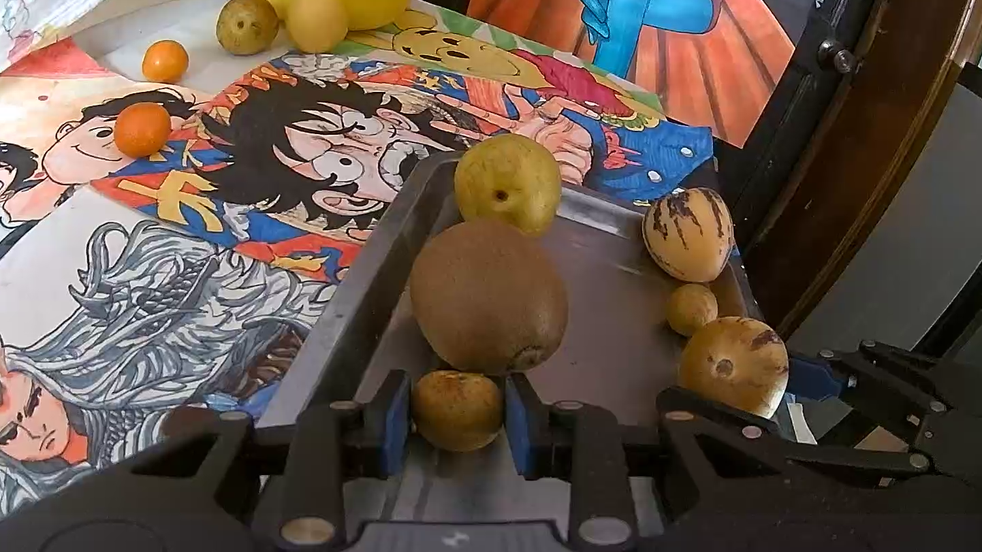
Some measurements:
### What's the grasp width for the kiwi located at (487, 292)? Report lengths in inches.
Roughly 2.0in.

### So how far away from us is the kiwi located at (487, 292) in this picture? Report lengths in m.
0.164m from the camera.

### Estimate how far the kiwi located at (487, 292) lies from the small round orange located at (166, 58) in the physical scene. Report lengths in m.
~0.284m

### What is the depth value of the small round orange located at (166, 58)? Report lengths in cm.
I'd say 28.5cm.

